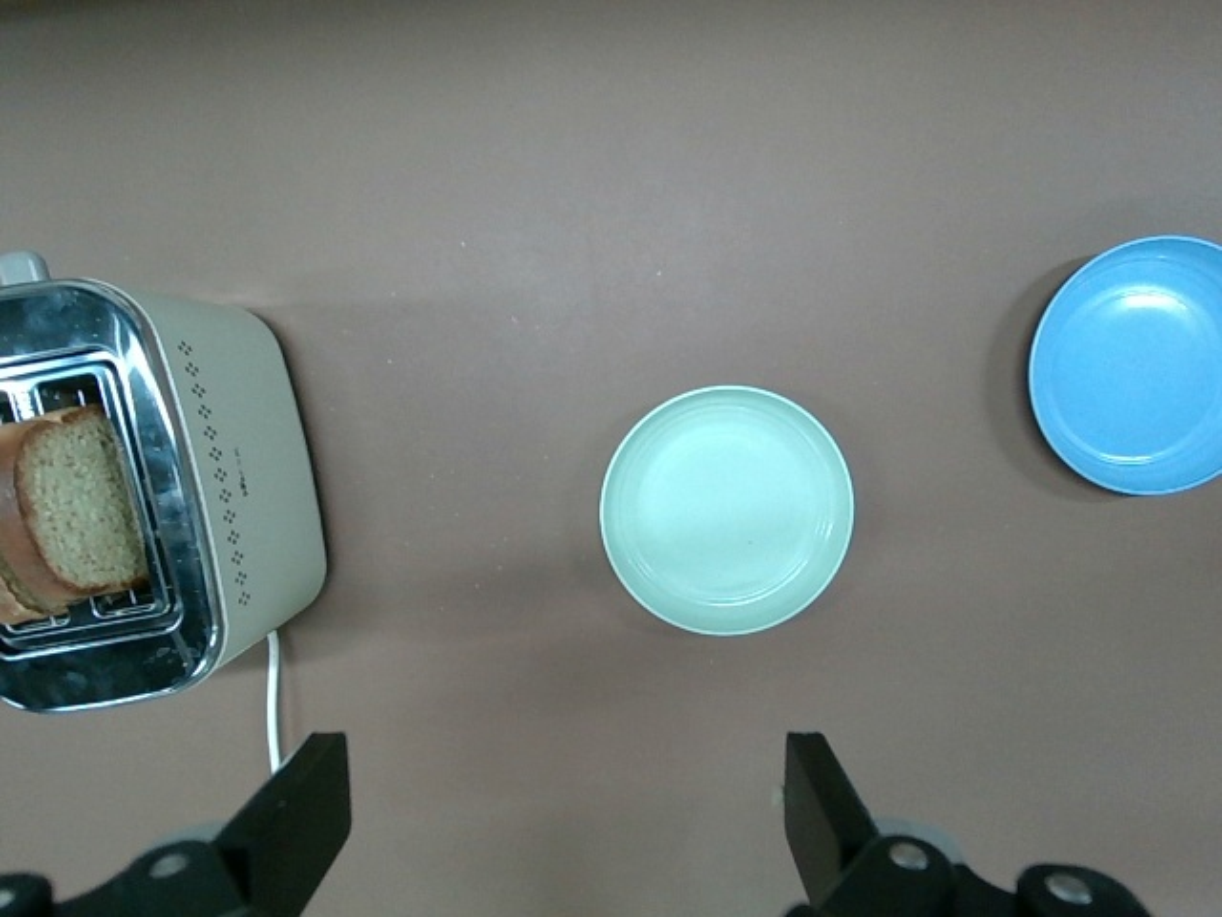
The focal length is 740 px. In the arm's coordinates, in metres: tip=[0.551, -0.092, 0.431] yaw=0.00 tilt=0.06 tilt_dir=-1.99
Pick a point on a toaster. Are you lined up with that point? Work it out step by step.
Toaster: at (210, 488)
Where the gripper would land: (617, 468)
Offset right in the picture ≈ -0.242 m
Offset up in the picture ≈ 0.013 m (measured parallel to the ground, though from here the point appears below the landing spot)
Picture right, in the arm's axes = (cos(yaw), sin(yaw)) = (cos(0.00), sin(0.00)) = (1.000, 0.000)
Picture up, in the arm's axes = (-sin(yaw), cos(yaw)) = (0.000, 1.000)
Move = offset right · picture right + offset up · picture up = -0.242 · (1.000, 0.000) + 0.013 · (0.000, 1.000) = (-0.242, 0.013) m
Target = tip + move = (0.551, -0.092) + (-0.242, 0.013) = (0.309, -0.079) m
Length of the move = √((-0.242)² + 0.013²) = 0.242 m
Lined up (within 0.02 m)? 0.242 ≥ 0.02, so no
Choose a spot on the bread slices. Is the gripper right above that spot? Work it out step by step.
Bread slices: at (79, 516)
Where the gripper would land: (617, 468)
Offset right in the picture ≈ -0.295 m
Offset up in the picture ≈ 0.005 m (measured parallel to the ground, though from here the point appears below the landing spot)
Picture right, in the arm's axes = (cos(yaw), sin(yaw)) = (cos(0.00), sin(0.00)) = (1.000, 0.000)
Picture up, in the arm's axes = (-sin(yaw), cos(yaw)) = (0.000, 1.000)
Move = offset right · picture right + offset up · picture up = -0.295 · (1.000, 0.000) + 0.005 · (0.000, 1.000) = (-0.295, 0.005) m
Target = tip + move = (0.551, -0.092) + (-0.295, 0.005) = (0.256, -0.087) m
Length of the move = √((-0.295)² + 0.005²) = 0.295 m
Lined up (within 0.02 m)? 0.295 ≥ 0.02, so no
